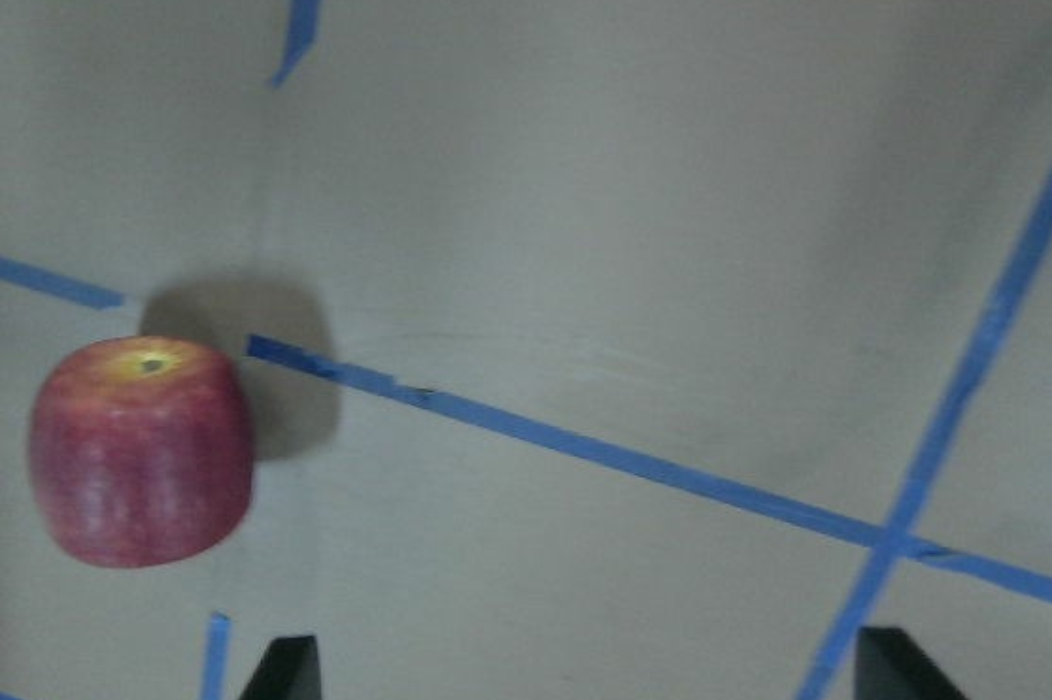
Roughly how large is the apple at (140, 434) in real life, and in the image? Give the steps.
Real size ~ 8.1 cm
Edge pixels: (140, 336), (140, 566)
Size in pixels = 566 - 336 = 230 px
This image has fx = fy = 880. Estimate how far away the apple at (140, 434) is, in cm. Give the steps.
Distance = focal length * real size / size in pixels = 880 * 8.1 / 230 = 31.0 cm
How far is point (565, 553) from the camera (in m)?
0.34
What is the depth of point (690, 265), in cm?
29.3
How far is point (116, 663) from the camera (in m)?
0.41
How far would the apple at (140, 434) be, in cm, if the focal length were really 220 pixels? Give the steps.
Distance = focal length * real size / size in pixels = 220 * 8.1 / 230 = 7.7 cm
